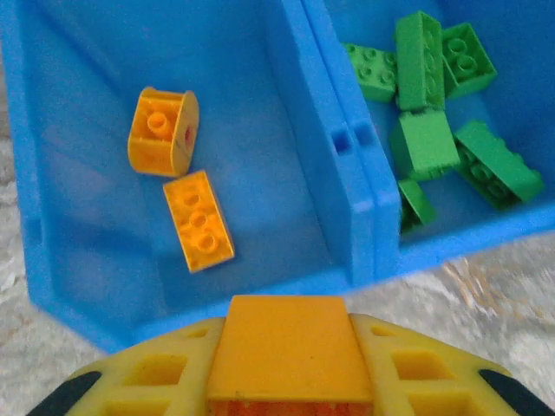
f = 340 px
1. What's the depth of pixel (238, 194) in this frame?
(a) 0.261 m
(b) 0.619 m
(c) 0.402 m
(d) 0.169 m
a
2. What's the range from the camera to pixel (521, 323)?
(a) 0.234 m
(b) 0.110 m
a
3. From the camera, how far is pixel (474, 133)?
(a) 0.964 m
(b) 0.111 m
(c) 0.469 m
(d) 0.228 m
d
